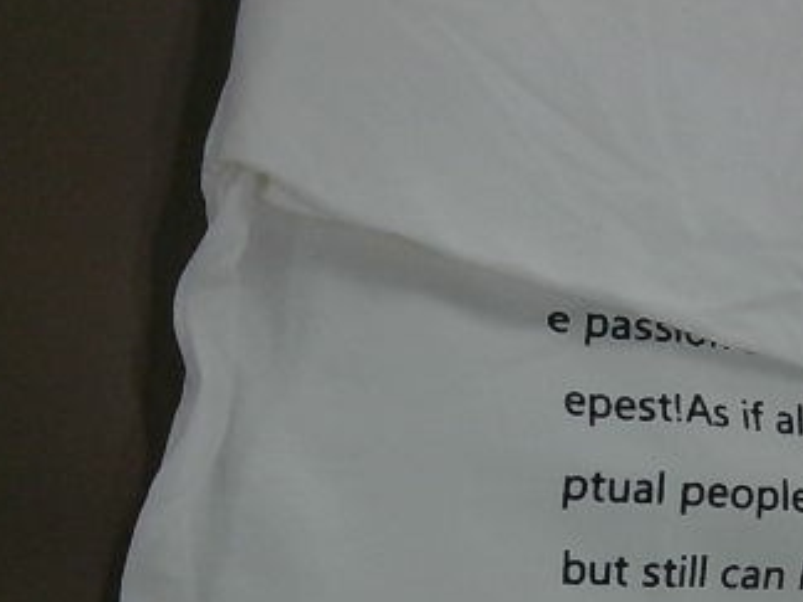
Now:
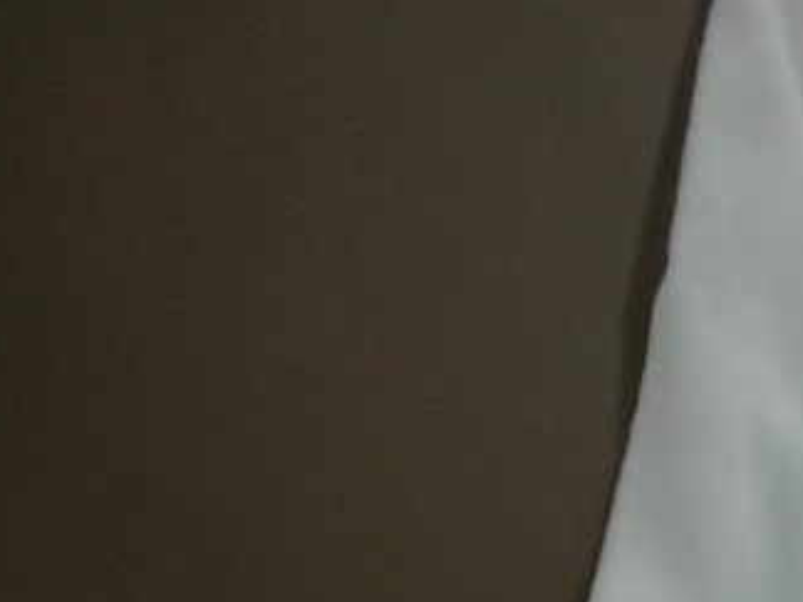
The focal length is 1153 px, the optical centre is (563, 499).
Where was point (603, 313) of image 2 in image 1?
out of view
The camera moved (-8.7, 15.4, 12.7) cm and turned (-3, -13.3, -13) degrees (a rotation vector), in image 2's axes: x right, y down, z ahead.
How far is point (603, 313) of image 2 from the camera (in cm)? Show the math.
Same point in image 1: out of view, so can't triangulate
Depth by eye ~ 15.0 cm
